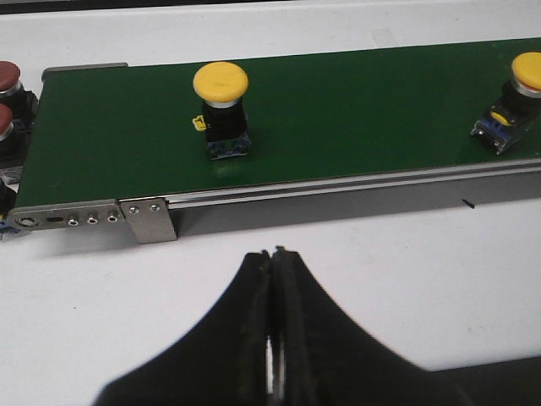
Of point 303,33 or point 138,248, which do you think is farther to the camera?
point 303,33

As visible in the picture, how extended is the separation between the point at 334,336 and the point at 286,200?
0.324 meters

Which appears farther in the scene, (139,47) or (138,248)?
(139,47)

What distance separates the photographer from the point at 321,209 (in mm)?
394

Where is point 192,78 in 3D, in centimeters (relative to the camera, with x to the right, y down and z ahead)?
(-7.4, -9.9, 38.9)

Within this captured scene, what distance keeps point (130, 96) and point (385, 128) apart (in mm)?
228

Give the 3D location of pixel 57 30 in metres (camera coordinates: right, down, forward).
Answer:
(-0.270, -0.195, 0.529)

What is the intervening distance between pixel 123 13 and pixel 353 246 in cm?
42.8

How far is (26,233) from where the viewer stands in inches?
14.59

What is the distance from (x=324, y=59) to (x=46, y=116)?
25.8 centimetres

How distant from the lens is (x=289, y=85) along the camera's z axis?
387mm

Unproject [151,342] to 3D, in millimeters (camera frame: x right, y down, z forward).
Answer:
(-92, 122, 322)

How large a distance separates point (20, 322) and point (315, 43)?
1.425ft

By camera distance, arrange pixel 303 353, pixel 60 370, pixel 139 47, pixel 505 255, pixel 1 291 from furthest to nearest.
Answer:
pixel 139 47 → pixel 505 255 → pixel 1 291 → pixel 60 370 → pixel 303 353

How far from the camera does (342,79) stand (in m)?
0.394

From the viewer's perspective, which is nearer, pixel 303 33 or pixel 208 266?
pixel 208 266

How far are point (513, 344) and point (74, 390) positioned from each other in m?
0.334

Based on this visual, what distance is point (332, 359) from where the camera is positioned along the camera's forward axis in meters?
0.067

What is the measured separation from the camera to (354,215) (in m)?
0.391

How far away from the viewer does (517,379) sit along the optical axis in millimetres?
309

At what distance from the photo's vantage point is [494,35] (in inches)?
21.76

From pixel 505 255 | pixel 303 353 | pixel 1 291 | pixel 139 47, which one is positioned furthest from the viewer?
pixel 139 47

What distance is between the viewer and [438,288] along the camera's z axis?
35.2cm
